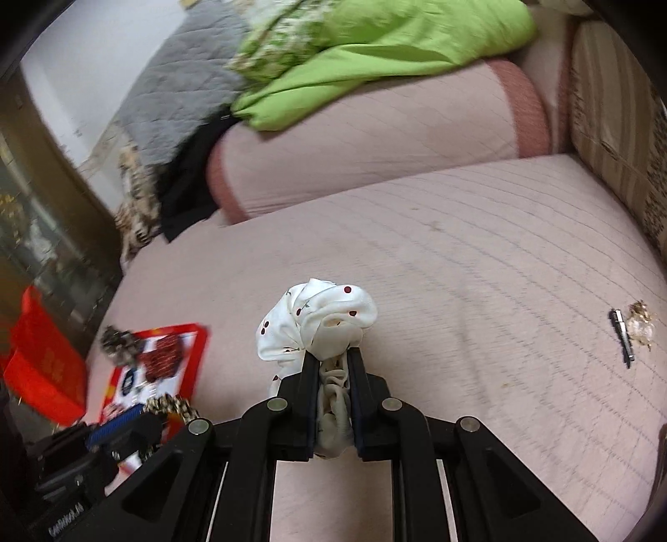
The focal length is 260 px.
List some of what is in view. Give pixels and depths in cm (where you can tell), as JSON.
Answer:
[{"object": "gold trinket", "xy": [642, 329]}, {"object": "white cherry-print scrunchie", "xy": [321, 317], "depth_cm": 11.7}, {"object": "metal clip", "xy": [623, 338]}, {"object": "red box", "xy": [42, 363]}]

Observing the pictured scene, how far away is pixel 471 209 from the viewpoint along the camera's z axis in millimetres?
312

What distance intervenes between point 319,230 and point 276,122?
0.244m

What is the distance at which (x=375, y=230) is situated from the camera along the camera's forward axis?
1.186 feet

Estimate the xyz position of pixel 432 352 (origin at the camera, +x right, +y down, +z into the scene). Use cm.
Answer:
(9.8, 6.2, 22.6)

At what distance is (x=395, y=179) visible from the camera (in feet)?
1.435

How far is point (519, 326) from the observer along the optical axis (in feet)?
0.645

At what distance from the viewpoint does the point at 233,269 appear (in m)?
0.452

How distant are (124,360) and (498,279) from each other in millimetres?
602

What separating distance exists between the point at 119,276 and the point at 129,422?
4.399 feet

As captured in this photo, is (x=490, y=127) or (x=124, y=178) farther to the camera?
(x=124, y=178)

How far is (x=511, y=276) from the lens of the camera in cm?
22.9

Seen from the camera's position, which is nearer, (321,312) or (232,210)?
(321,312)

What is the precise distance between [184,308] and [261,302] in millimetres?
203

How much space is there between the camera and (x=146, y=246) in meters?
0.783

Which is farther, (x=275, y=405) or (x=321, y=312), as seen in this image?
(x=321, y=312)

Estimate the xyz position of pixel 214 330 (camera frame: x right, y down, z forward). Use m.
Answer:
(-0.178, 0.066, 0.369)

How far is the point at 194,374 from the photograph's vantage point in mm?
317
